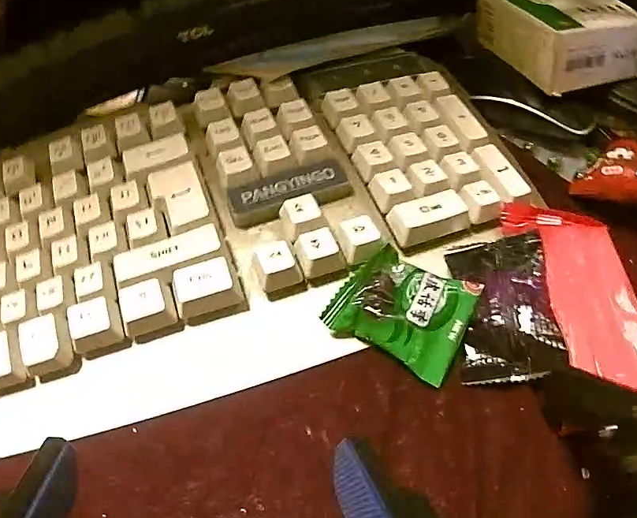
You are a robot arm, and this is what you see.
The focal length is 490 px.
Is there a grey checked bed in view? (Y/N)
N
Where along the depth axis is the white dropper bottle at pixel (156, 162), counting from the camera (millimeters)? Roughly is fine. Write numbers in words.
can't see any white dropper bottle
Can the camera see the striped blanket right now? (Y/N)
N
